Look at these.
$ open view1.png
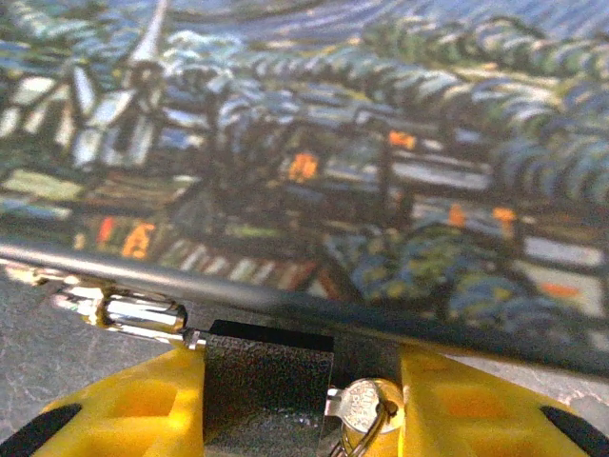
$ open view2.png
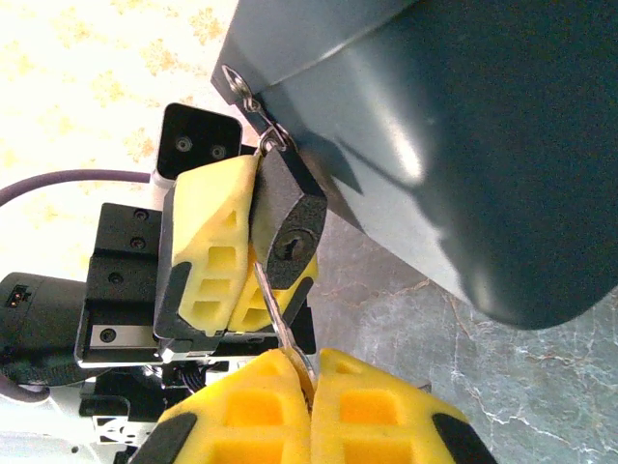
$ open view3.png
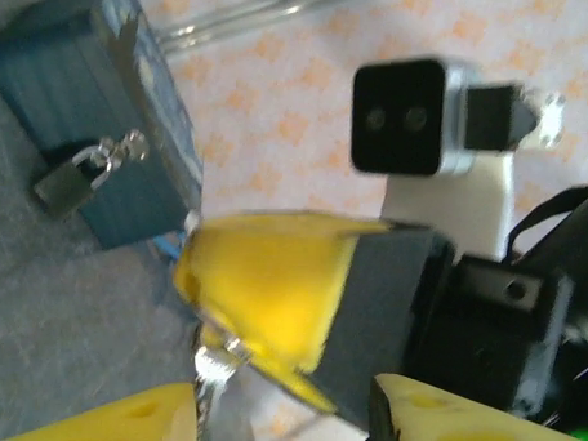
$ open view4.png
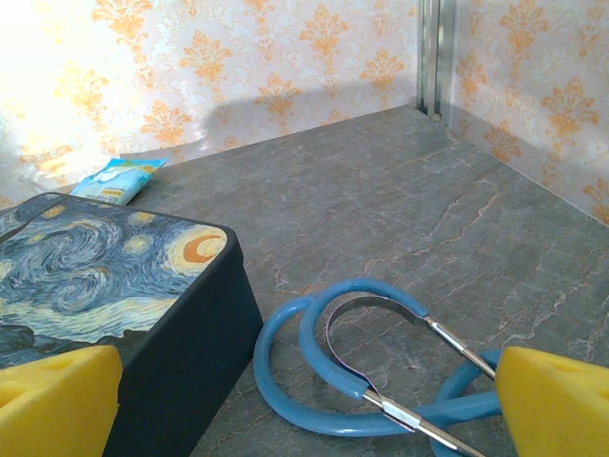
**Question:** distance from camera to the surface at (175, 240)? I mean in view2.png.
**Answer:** 11.7 cm

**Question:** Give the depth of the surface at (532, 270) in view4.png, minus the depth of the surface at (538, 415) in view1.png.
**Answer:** 16.9 cm

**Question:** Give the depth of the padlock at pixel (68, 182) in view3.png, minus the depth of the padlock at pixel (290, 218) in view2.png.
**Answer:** 21.6 cm

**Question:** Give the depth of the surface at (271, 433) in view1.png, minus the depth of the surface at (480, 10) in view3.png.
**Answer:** -70.7 cm

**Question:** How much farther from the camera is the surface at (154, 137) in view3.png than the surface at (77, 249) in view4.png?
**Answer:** 15.1 cm

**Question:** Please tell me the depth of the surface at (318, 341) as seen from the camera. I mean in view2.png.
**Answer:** 33.6 cm

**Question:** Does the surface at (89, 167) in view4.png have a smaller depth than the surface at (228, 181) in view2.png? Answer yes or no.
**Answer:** no

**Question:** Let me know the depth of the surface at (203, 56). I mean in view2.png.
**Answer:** 62.2 cm

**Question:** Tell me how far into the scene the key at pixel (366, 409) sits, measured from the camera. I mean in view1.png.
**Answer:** 8.4 cm

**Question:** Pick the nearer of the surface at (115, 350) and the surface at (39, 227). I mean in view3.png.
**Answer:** the surface at (39, 227)

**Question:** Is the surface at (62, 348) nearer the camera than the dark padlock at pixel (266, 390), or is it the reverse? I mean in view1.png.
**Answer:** the dark padlock at pixel (266, 390)

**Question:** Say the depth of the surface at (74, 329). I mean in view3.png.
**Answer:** 31.8 cm

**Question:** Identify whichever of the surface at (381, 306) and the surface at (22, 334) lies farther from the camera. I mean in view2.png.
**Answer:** the surface at (381, 306)

